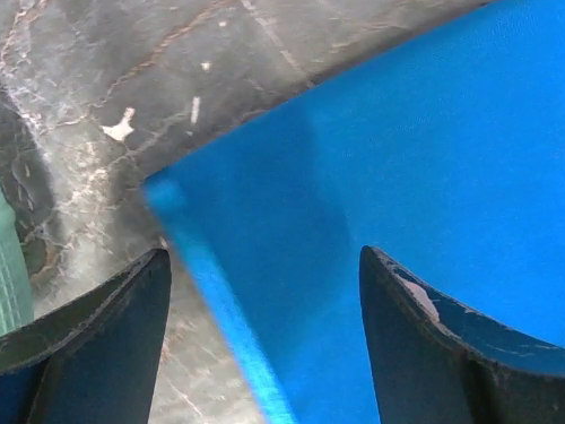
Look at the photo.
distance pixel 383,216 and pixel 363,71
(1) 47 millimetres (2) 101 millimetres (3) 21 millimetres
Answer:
(1) 47 millimetres
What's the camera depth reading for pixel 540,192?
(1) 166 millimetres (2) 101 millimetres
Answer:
(1) 166 millimetres
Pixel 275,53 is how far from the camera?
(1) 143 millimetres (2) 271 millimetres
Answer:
(1) 143 millimetres
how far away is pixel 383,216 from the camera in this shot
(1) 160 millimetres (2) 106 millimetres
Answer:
(1) 160 millimetres
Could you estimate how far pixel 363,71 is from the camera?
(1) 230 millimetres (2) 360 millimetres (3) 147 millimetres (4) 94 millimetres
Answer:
(3) 147 millimetres
